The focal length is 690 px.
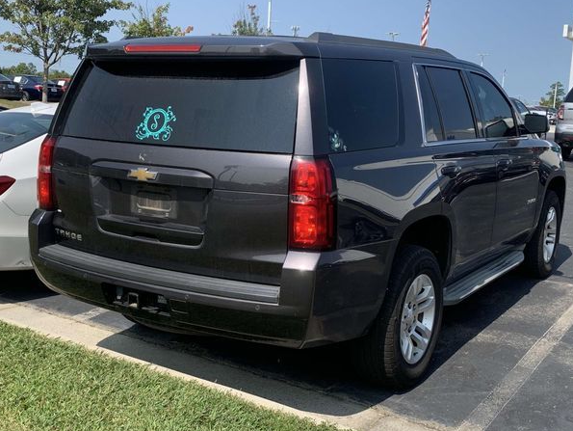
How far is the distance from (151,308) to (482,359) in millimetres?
2208

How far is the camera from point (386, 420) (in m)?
3.59

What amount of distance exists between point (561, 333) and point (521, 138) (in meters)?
1.63

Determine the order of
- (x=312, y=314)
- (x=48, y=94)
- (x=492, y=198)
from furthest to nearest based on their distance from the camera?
1. (x=48, y=94)
2. (x=492, y=198)
3. (x=312, y=314)

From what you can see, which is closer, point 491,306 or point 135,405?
point 135,405

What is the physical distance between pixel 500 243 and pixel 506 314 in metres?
0.60

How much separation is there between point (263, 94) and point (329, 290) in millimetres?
1001

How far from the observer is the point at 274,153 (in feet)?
10.7

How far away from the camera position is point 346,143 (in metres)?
3.44

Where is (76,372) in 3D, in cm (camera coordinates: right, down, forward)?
(-118, 88, 389)

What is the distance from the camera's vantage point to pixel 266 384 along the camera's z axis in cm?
399

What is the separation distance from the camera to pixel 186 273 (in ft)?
11.4

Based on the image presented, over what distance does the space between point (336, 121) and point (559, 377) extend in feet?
7.17

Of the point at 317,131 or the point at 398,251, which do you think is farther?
the point at 398,251

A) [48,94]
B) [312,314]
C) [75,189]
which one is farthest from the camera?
[48,94]

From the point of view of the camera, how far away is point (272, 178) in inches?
127

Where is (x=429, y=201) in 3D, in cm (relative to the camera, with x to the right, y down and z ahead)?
(83, -8, 397)

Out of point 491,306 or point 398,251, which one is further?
point 491,306

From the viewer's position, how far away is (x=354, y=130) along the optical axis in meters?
3.54

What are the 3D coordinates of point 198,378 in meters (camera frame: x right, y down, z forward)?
(-0.51, 0.95, 4.01)

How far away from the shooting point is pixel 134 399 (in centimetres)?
356

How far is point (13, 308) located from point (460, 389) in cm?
335

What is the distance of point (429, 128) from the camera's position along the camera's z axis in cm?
422
